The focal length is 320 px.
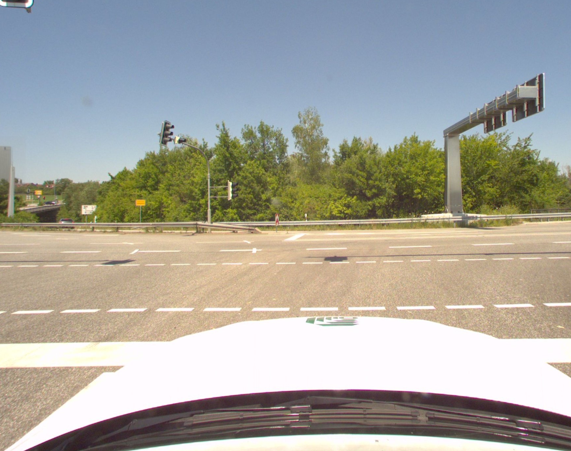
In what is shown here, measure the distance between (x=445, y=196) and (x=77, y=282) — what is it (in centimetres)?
2543

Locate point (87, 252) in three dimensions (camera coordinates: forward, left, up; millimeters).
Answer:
(12943, 7141, -919)

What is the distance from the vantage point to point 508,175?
28.4m

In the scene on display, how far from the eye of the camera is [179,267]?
28.1ft

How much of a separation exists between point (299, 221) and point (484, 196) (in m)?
17.8

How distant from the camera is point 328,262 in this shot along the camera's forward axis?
8.50m

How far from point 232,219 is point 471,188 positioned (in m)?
25.3

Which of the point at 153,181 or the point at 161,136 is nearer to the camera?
the point at 161,136

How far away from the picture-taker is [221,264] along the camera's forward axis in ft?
28.9

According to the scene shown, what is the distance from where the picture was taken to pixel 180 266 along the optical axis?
8.74 meters

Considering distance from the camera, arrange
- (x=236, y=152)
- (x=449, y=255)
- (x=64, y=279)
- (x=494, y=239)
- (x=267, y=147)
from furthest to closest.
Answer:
1. (x=267, y=147)
2. (x=236, y=152)
3. (x=494, y=239)
4. (x=449, y=255)
5. (x=64, y=279)

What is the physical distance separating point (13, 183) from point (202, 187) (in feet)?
84.6

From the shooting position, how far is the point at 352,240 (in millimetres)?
14291

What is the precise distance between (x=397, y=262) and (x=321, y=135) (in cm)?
3315

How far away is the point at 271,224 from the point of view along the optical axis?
1081 inches

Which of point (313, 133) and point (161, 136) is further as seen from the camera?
point (313, 133)

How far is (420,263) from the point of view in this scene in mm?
7526

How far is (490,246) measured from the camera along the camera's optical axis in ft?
33.1

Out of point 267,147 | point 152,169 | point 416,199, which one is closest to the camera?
point 416,199

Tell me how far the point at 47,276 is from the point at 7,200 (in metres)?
51.5

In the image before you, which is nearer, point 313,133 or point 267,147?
point 267,147

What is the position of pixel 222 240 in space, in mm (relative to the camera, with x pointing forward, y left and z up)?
(16713, 3035, -697)

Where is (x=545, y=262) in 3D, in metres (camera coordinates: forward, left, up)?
(6.81, -6.09, -0.87)
